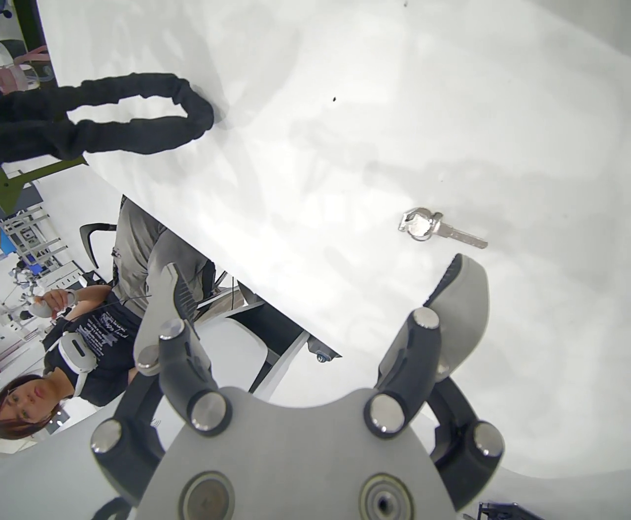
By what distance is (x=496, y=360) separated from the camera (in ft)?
0.71

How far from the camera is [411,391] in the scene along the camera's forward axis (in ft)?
0.21

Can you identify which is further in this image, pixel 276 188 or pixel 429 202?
pixel 276 188

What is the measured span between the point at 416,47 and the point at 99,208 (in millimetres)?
3323

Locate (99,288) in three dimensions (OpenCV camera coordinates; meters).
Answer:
(-0.846, 0.151, 0.946)

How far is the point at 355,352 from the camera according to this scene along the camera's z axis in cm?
33.9

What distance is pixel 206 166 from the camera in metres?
0.29

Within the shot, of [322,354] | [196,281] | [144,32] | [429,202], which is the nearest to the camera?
[429,202]

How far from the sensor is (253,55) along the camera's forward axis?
0.603ft

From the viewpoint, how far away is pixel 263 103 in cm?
20.4

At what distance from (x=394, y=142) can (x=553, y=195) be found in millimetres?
106

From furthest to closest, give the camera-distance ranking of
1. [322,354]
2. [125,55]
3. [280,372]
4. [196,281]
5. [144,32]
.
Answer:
[322,354]
[196,281]
[280,372]
[125,55]
[144,32]

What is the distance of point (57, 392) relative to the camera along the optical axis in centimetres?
76.5

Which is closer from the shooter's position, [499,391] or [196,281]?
[499,391]

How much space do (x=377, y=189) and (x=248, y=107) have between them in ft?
0.46

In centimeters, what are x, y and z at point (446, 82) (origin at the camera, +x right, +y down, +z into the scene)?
(8.6, -10.2, 13.2)

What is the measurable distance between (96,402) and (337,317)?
42.83 inches

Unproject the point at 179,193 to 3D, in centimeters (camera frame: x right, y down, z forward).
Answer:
(-19.1, -8.8, 35.7)

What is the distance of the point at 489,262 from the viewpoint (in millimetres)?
175

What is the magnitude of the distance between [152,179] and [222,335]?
1.085 feet

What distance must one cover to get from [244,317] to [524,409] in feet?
2.01

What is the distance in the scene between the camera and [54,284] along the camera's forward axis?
4349mm

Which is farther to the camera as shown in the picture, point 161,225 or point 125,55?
point 161,225
